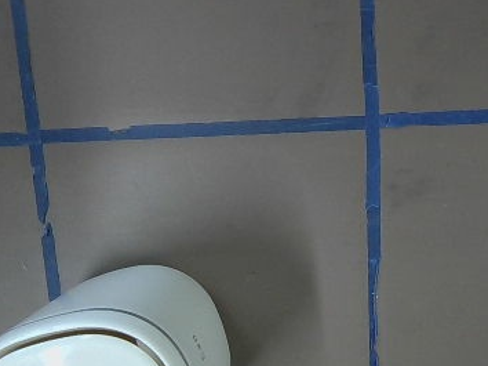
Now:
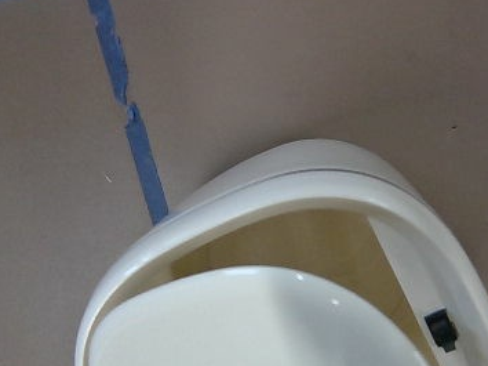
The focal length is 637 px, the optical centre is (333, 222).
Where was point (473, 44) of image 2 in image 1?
[269, 225]
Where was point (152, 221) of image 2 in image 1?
[47, 299]
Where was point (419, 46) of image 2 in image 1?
[235, 220]
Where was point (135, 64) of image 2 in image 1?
[54, 200]
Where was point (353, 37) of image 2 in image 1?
[194, 208]
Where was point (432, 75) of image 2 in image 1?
[241, 239]
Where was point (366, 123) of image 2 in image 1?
[196, 261]
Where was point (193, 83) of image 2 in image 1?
[89, 218]
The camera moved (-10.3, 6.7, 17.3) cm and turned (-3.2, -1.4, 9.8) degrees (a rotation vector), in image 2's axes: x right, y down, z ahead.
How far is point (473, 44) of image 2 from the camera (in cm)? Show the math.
In image 1: (269, 225)
Lens distortion: small
With the camera's turn undone = (269, 225) rotated by (3.2, 1.4, -9.8) degrees = (283, 199)
Parallax in x = 283 − 473 = -190 px
Pixels from centre = 283 − 333 = -50 px
Depth = (focal length × move right − pixels from centre × move ahead) / parallax = (637 × (-10.3) − (-50) × 17.3) / (-190) = (-6561.1 − (-865)) / (-190) = -5696.1 / (-190) = 30.0 cm
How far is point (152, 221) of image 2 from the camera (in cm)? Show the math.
In image 1: (47, 299)
Lens distortion: small
With the camera's turn undone = (47, 299) rotated by (3.2, 1.4, -9.8) degrees = (81, 308)
Parallax in y = 308 − 221 = 87 px
Pixels from centre = 308 − 222 = 86 px
Depth = (focal length × move down − pixels from centre × move ahead) / parallax = (637 × 6.7 − 86 × 17.3) / 87 = (4267.9 − 1487.8) / 87 = 2780.1 / 87 = 32.0 cm
